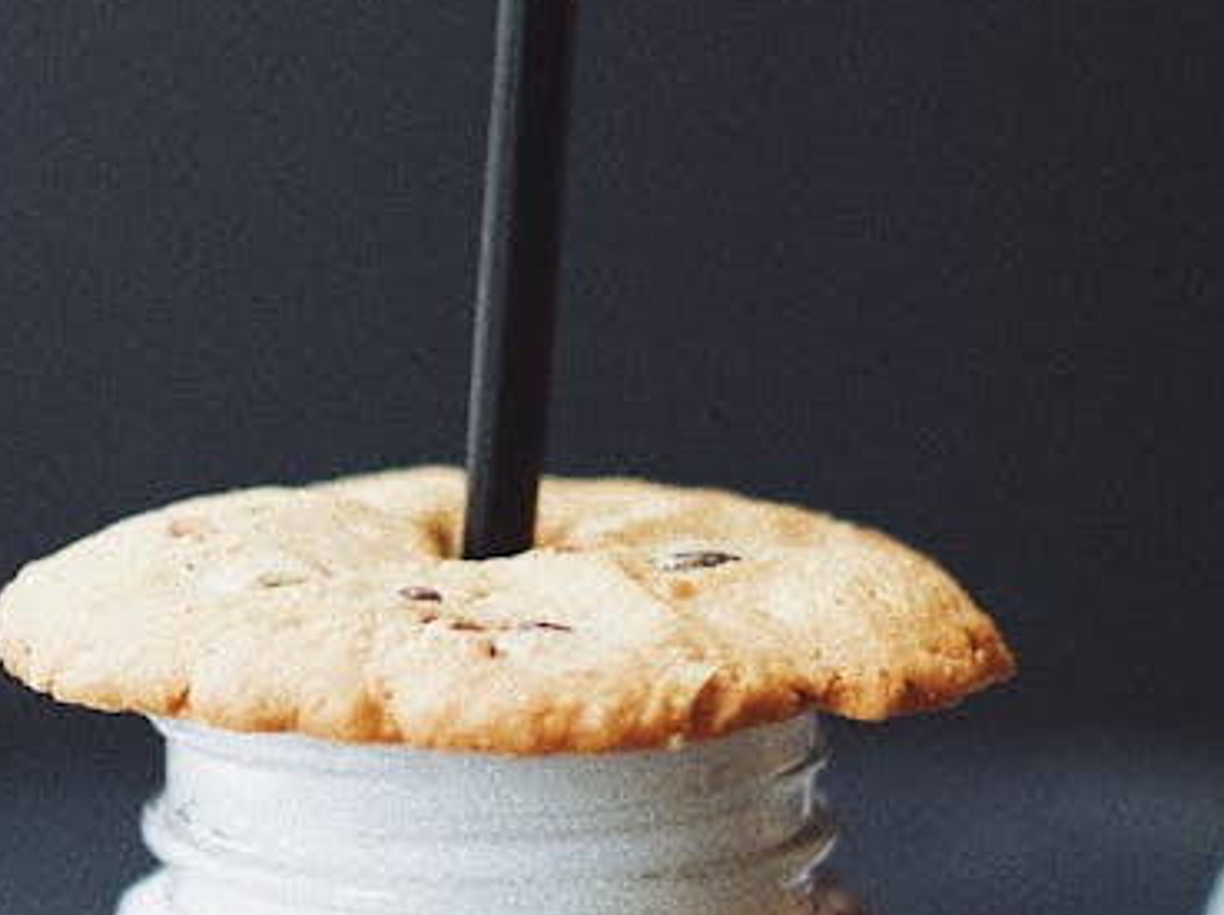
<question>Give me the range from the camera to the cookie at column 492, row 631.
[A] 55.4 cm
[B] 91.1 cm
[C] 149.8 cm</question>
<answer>[A]</answer>
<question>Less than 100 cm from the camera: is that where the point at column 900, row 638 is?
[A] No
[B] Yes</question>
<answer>[B]</answer>
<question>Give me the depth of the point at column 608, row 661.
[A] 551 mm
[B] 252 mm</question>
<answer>[A]</answer>
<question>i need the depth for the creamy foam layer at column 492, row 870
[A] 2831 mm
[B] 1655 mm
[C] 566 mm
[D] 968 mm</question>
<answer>[C]</answer>
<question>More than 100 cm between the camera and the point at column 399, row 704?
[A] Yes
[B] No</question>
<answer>[B]</answer>
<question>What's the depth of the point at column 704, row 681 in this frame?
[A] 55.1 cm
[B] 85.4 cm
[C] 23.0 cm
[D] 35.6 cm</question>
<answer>[A]</answer>
